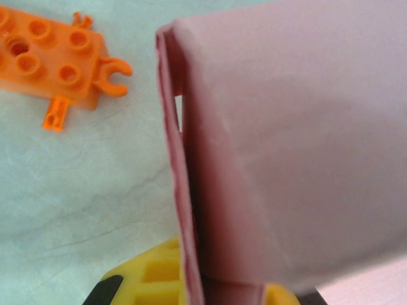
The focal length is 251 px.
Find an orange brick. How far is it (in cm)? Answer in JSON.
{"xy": [54, 60], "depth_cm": 10.5}
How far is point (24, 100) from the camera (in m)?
0.12
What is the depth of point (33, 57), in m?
0.10
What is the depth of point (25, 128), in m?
0.12
